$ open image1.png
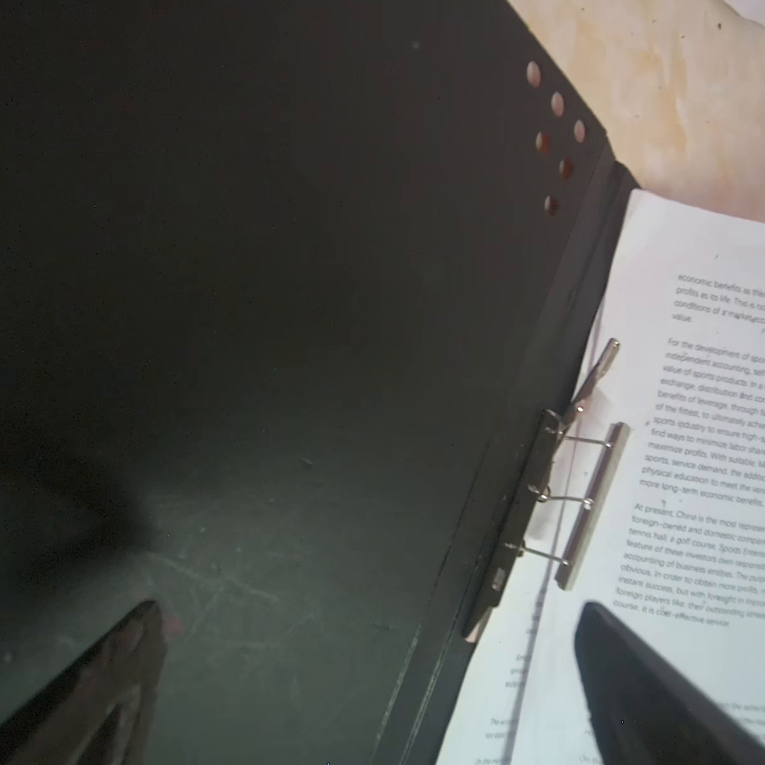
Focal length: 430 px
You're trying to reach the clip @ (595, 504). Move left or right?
right

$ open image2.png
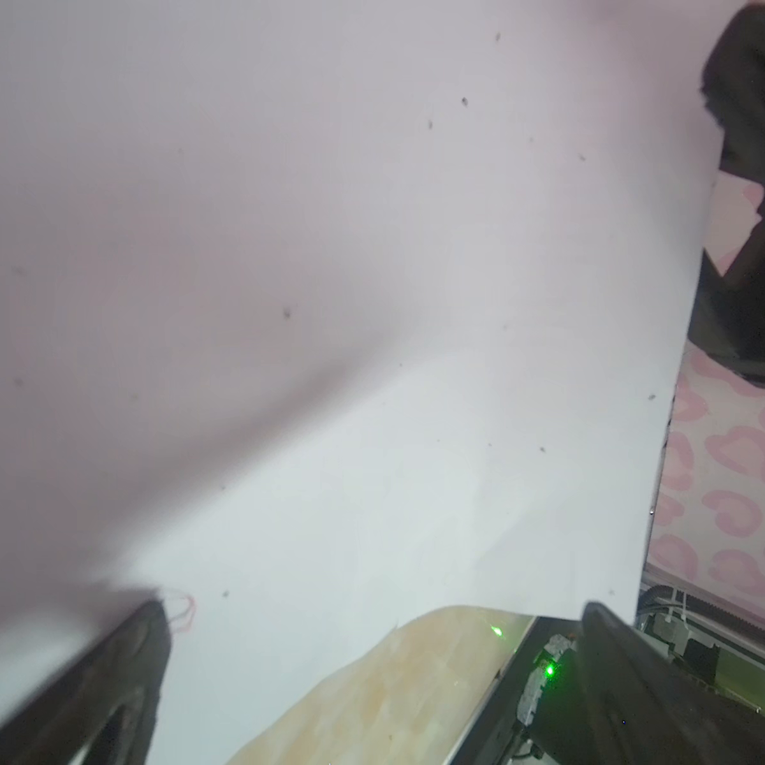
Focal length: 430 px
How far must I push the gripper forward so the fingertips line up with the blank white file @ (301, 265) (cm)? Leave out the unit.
2.6

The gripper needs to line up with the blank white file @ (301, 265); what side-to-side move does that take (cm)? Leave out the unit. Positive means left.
+1.3

